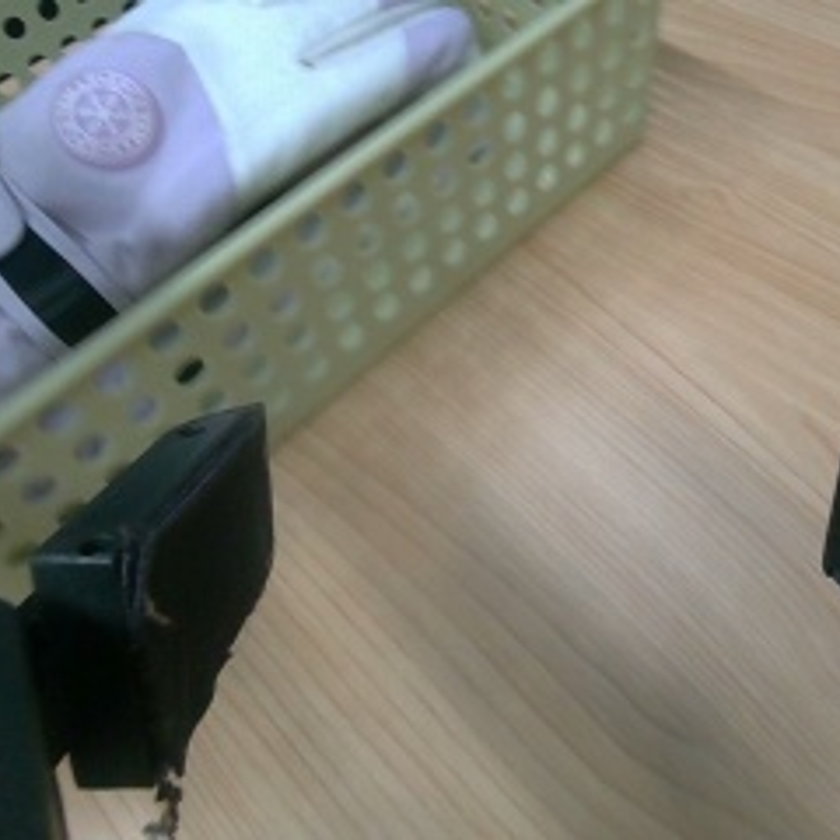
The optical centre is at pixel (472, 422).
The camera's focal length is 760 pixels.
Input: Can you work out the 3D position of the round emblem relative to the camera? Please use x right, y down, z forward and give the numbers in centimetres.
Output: (-10.8, -9.0, 22.3)
